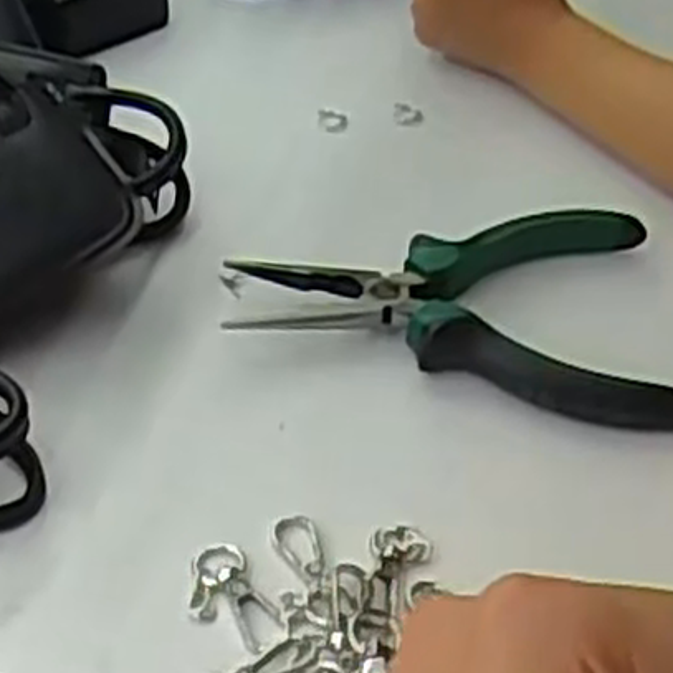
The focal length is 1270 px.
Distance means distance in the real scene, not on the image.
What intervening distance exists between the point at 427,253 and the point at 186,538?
137 millimetres

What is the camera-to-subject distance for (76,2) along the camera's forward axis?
0.55 meters

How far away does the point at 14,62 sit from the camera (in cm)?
45.5

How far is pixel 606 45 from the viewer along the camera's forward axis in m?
0.52

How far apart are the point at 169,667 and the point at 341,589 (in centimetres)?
5.4

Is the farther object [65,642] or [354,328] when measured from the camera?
[354,328]

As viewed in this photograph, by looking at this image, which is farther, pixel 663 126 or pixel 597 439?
pixel 663 126

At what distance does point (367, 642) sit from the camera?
1.145ft

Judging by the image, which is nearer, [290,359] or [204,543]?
[204,543]

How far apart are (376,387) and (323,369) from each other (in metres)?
0.02

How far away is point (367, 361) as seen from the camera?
1.442ft

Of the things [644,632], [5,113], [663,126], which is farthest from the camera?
[663,126]

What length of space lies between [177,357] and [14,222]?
77 mm

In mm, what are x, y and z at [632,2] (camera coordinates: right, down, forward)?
(151, -172, 663)

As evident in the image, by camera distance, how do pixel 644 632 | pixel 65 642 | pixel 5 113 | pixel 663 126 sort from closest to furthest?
1. pixel 644 632
2. pixel 65 642
3. pixel 5 113
4. pixel 663 126

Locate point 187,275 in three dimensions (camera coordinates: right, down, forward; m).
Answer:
(-0.055, -0.023, 0.468)

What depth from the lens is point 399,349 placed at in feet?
1.45

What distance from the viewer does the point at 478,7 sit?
21.05 inches

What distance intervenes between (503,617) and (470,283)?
0.26 meters

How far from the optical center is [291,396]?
428 millimetres

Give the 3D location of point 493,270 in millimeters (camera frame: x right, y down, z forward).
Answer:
(57, -24, 473)

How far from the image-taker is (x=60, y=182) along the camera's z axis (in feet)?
1.33

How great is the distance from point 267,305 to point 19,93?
0.11m
